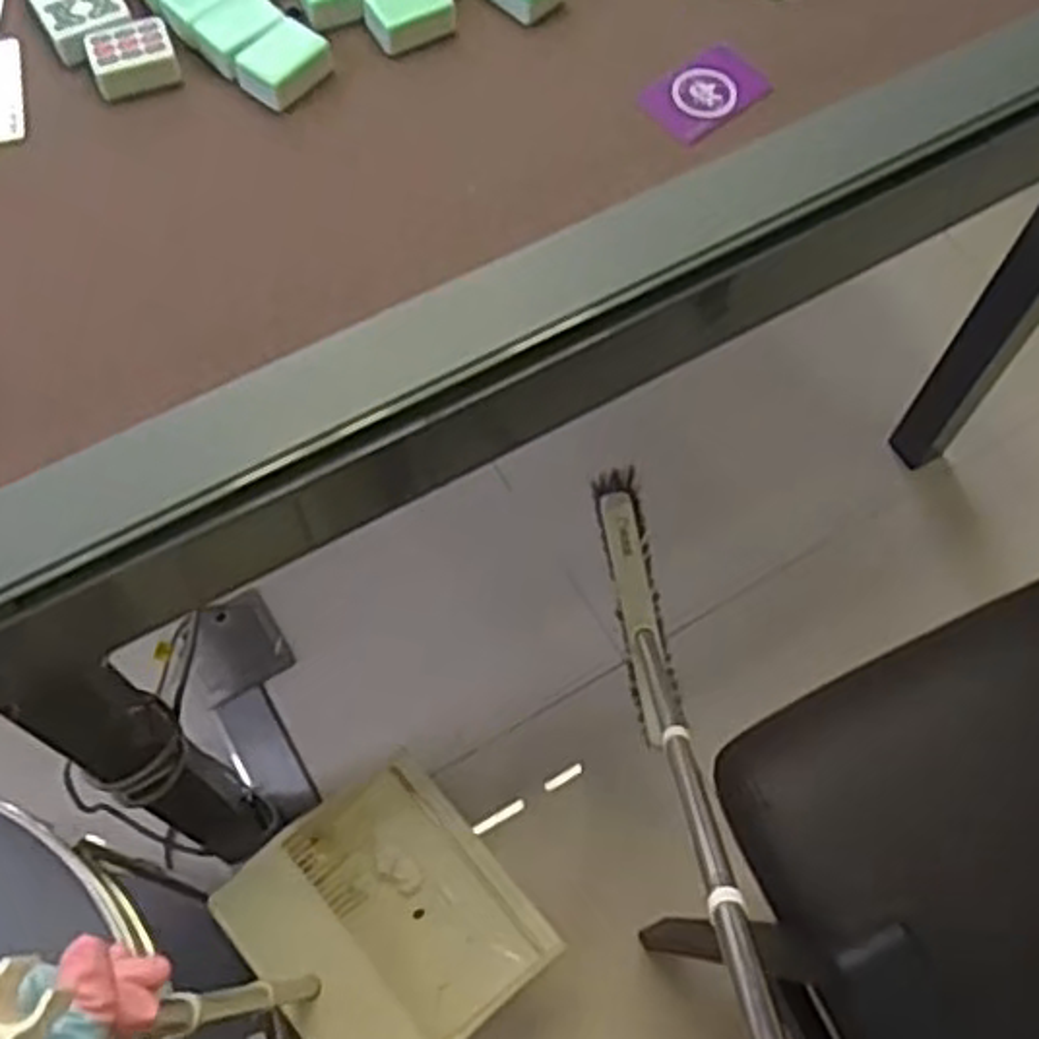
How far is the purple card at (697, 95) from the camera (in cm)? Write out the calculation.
Opposite edges: (659, 124), (750, 64)
Actual size ≈ 7.6 cm
Apparent size = √((750 − 659)² + (124 − 64)²) = 109 px
Focal length ≈ 1090 px
Depth = focal length × actual size ÷ apparent size = 1090 × 7.6 ÷ 109 = 76.0 cm
